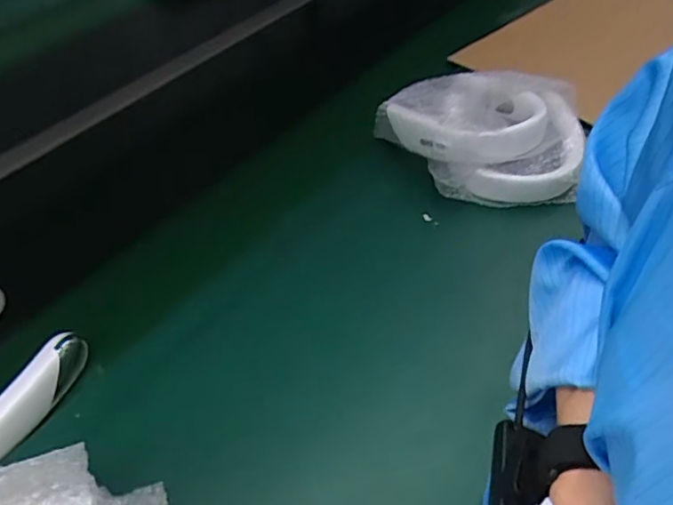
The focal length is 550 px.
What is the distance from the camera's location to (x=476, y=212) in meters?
0.74

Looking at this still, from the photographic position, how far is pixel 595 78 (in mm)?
1277

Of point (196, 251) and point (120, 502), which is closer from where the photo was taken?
point (120, 502)

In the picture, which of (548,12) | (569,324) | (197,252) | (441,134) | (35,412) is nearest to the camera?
(569,324)

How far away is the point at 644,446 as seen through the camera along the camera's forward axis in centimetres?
19.3

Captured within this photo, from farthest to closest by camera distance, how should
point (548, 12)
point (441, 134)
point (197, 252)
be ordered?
point (197, 252) > point (548, 12) > point (441, 134)

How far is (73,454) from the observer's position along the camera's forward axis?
0.40m

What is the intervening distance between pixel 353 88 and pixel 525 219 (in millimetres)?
459

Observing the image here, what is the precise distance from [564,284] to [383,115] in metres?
0.53

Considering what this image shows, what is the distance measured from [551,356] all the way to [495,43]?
0.89 meters

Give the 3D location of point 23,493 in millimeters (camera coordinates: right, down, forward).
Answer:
(-189, 146, 335)

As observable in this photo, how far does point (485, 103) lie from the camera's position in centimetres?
77.9

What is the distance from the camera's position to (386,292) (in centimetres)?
74.7

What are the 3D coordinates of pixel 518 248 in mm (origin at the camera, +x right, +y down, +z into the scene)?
(246, -5, 748)

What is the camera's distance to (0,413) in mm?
521

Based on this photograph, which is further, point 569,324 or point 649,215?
point 569,324

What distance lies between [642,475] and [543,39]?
3.756 ft

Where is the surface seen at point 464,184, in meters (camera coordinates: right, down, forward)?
(0.170, -0.090, 0.734)

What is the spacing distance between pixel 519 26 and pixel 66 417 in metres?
1.04

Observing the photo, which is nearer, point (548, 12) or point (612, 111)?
point (612, 111)

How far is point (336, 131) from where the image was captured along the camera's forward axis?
112.1 centimetres

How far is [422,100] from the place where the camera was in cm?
82.6

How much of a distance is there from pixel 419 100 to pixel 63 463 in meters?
0.66
